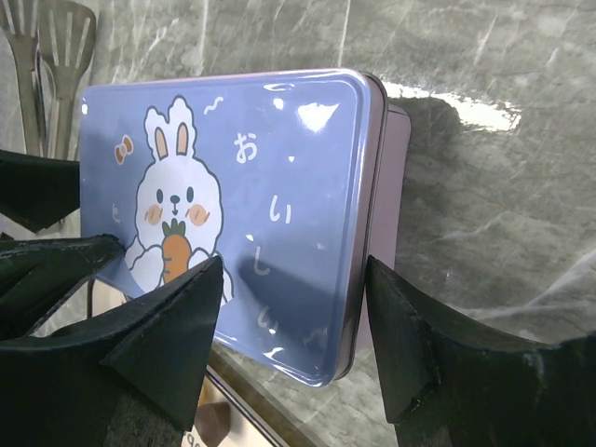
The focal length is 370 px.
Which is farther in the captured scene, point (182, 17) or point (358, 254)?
point (182, 17)

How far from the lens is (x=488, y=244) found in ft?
0.489

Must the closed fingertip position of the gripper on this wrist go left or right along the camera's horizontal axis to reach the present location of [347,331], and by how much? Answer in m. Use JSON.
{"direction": "right", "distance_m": 0.020}

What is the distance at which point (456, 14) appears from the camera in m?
0.144

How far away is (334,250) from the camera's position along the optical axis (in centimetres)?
12.3

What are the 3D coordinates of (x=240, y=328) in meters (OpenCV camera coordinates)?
(-0.027, 0.045, 0.154)

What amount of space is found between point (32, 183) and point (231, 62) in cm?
15.1

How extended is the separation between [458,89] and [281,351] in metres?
0.126

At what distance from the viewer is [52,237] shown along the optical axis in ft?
1.485

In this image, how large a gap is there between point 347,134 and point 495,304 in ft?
0.317

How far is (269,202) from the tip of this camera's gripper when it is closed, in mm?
29

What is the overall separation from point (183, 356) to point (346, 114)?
0.088 metres

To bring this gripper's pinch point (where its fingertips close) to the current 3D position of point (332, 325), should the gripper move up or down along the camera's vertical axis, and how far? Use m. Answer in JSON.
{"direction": "down", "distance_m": 0.018}

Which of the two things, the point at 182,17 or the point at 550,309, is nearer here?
the point at 550,309

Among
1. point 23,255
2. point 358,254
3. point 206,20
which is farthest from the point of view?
point 206,20

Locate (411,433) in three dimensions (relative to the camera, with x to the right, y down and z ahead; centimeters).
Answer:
(2.5, 4.9, 8.4)

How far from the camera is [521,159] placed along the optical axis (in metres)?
0.138

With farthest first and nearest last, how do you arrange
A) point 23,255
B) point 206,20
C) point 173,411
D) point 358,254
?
point 206,20 → point 23,255 → point 358,254 → point 173,411

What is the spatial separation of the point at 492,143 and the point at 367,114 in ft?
0.202

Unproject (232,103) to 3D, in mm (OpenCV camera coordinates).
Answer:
(-28, -46, 142)

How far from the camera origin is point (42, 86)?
40.2 centimetres

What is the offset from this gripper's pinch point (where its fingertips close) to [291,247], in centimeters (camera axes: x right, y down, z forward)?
(0.1, -0.9, -1.7)

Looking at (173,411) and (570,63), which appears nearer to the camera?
(173,411)

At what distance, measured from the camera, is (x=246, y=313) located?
5.96 inches

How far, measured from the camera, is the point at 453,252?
0.158 m

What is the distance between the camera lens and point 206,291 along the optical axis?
0.125 meters

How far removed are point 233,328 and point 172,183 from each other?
72 mm
